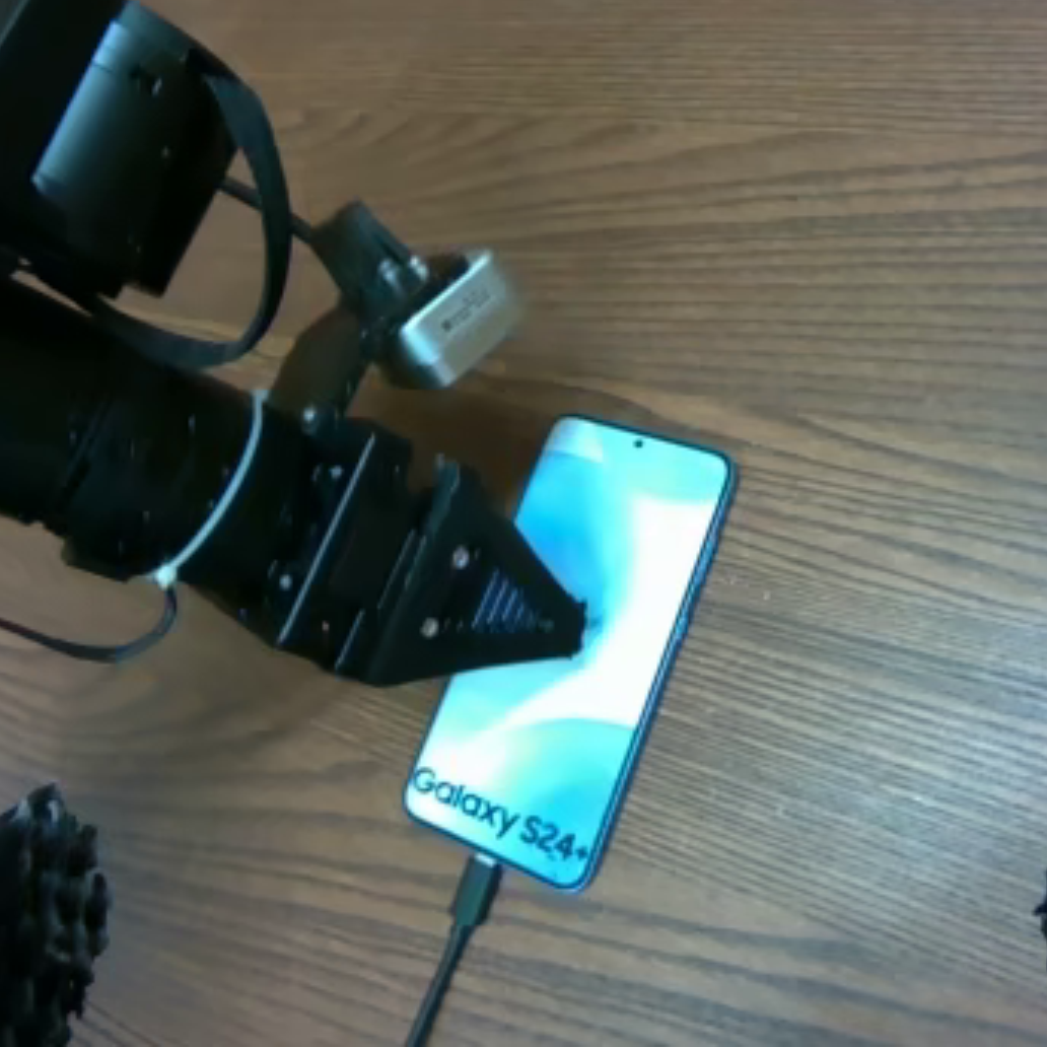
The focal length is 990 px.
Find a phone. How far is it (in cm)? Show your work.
Location: (531, 747)
Edge pixels: (491, 855), (650, 437)
Span in pixels = sqrt((650 - 491)^2 + (855 - 437)^2) = 447 px
Real span: about 15.7 cm
Depth = focal length * real span / span in pixels = 990 * 15.7 / 447 = 34.8 cm
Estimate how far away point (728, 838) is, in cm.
31.6
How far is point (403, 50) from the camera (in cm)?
49.5
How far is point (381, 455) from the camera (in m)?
0.262
